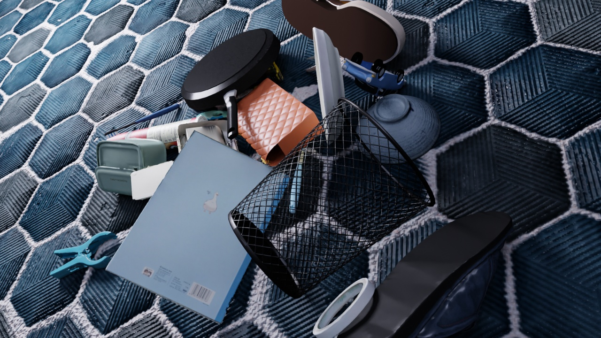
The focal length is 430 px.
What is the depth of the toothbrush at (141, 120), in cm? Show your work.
Edges: (104, 135), (180, 104)
Physical size across the line of sight: about 16.7 cm
Size in pixels = sqrt((180 - 104)^2 + (135 - 104)^2) = 82 px
Depth = focal length * physical size / size in pixels = 430 * 16.7 / 82 = 87.6 cm
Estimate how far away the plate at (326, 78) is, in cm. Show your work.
Edges: (316, 27), (331, 143)
Physical size across the line of sight: about 18.4 cm
Size in pixels = sqrt((331 - 316)^2 + (143 - 27)^2) = 117 px
Depth = focal length * physical size / size in pixels = 430 * 18.4 / 117 = 67.6 cm
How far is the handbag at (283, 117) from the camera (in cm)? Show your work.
Edges: (247, 95), (296, 145)
Physical size across the line of sight: about 12.3 cm
Size in pixels = sqrt((296 - 247)^2 + (145 - 95)^2) = 70 px
Depth = focal length * physical size / size in pixels = 430 * 12.3 / 70 = 75.6 cm
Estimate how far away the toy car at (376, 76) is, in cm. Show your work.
Edges: (343, 60), (401, 88)
Physical size across the line of sight: about 10.3 cm
Size in pixels = sqrt((401 - 343)^2 + (88 - 60)^2) = 64 px
Depth = focal length * physical size / size in pixels = 430 * 10.3 / 64 = 69.2 cm
